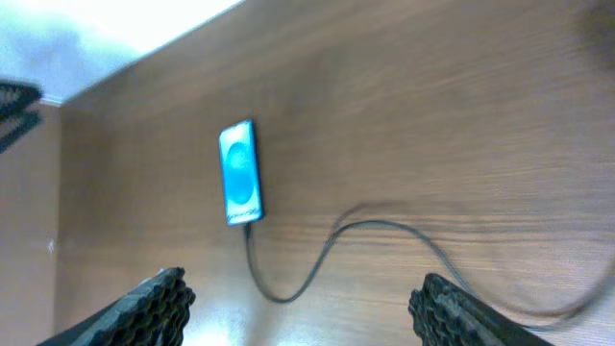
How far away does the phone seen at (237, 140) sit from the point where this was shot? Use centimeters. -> The depth is 51.1 centimeters.
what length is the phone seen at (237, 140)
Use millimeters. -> That's around 161 millimeters.
